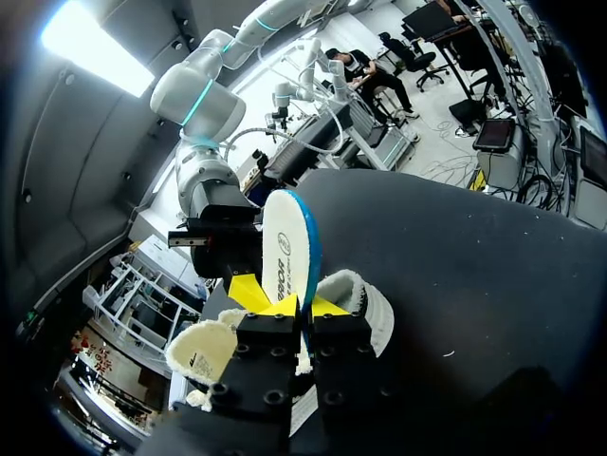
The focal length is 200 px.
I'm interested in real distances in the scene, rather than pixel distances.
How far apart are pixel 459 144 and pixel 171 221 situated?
5.38 metres

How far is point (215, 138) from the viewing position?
0.30 metres

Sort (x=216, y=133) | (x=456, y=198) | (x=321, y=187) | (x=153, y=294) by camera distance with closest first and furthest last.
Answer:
(x=456, y=198)
(x=216, y=133)
(x=321, y=187)
(x=153, y=294)

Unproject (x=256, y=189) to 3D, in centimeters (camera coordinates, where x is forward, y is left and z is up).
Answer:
(399.0, 100.0, 69.2)

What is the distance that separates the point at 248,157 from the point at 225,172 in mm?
4244

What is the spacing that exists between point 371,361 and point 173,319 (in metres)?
3.58

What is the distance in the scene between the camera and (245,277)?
155 mm

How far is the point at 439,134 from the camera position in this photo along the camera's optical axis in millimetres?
1425

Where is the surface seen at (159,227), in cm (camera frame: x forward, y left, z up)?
(370.5, 332.4, -9.7)

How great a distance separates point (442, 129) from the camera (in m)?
1.42

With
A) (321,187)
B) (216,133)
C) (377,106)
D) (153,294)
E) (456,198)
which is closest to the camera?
(456,198)

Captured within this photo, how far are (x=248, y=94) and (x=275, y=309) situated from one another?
5065 millimetres

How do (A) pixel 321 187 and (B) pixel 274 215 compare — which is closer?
(B) pixel 274 215

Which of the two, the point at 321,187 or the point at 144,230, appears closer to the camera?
the point at 321,187

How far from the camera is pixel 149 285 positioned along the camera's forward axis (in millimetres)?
2685

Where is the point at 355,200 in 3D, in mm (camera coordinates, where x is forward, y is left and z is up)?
(316, -80, 36)

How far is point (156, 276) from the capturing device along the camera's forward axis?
2.99 metres

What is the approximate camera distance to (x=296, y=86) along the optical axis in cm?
116.3

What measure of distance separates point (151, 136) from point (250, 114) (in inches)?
91.34

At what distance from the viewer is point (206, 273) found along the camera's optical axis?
0.730 feet

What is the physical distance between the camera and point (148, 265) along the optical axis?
296.2 centimetres

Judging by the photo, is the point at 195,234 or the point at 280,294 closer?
the point at 280,294

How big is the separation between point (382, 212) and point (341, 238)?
6.9 cm
